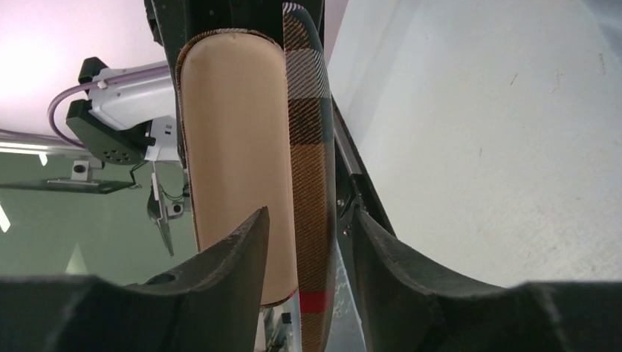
Which is at less depth: the spot at pixel <313, 284> or the spot at pixel <550, 186>?
Answer: the spot at pixel <313, 284>
How far off is the spot at pixel <510, 148> from whoever took this picture?
Answer: 27.7 centimeters
which is deeper the spot at pixel <412, 156> or the spot at pixel <32, 328>
Answer: the spot at pixel <412, 156>
What depth does the camera see the spot at pixel <212, 66> at?
Answer: 15.6 centimeters
Estimate depth: the spot at pixel <428, 122>.
Answer: 38.7 centimeters
Length of the straight line joining the spot at pixel <510, 148> and the spot at pixel <412, 156>?
Answer: 14.3 centimeters
The spot at pixel <428, 122> and the spot at pixel <32, 328>: distance?
Answer: 40.2 centimeters
